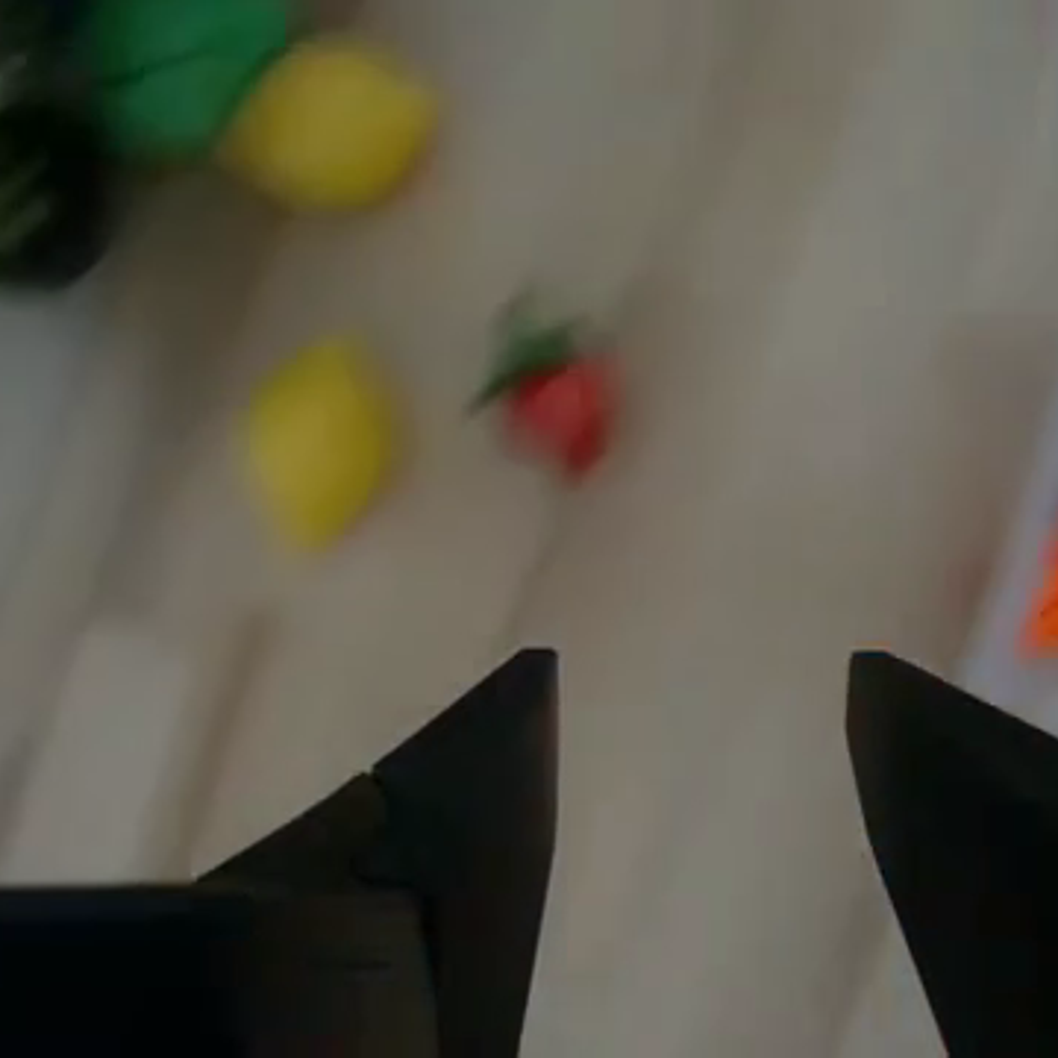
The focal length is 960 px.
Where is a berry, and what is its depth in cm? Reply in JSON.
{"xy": [553, 409], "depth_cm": 27.3}
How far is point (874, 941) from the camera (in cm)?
28.8
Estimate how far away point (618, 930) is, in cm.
29.6
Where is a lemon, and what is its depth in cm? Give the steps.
Position in the image: (312, 442)
Edges: (257, 490), (389, 392)
Span in the image = sqrt((389 - 257)^2 + (490 - 392)^2) = 164 px
Physical span: about 4.8 cm
Distance = focal length * physical span / span in the image = 960 * 4.8 / 164 = 28.1 cm
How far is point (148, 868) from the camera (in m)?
0.312
